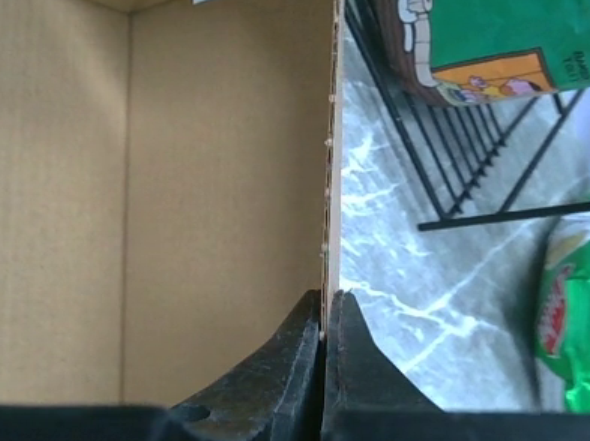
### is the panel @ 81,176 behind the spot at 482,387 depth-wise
No.

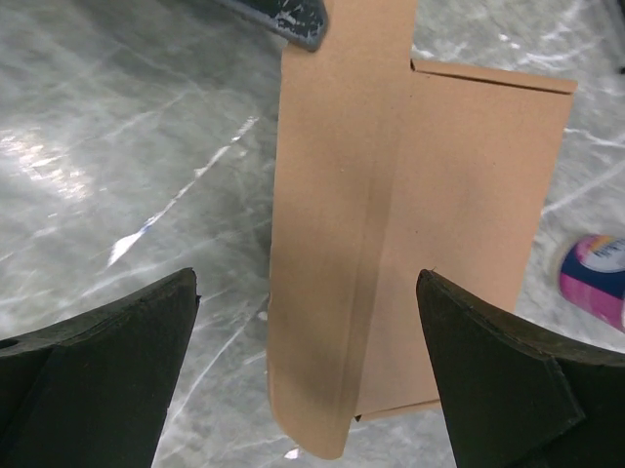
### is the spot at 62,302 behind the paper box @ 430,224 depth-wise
Yes.

